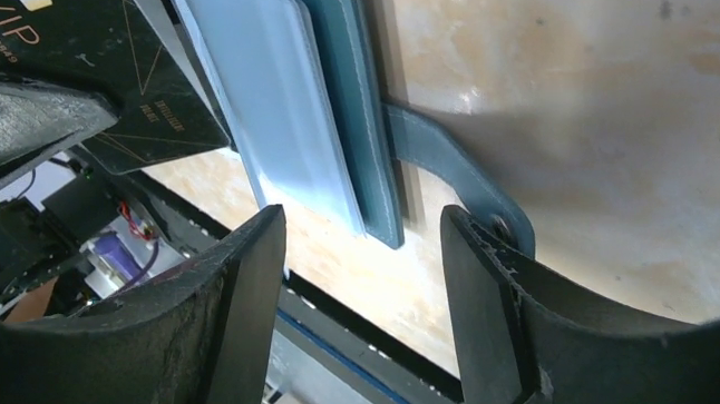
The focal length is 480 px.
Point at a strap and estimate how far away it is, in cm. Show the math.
Pixel: (422, 146)
Edges: (385, 118), (532, 227)
Apparent span = √((532 − 385)² + (227 − 118)²) = 183 px
Actual span ≈ 5.1 cm
Depth = focal length × actual span / apparent span = 480 × 5.1 / 183 = 13.4 cm
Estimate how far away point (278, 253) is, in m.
0.135
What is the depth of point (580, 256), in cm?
13.1
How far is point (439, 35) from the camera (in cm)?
11.2
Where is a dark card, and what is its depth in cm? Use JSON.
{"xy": [42, 1], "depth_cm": 14.3}
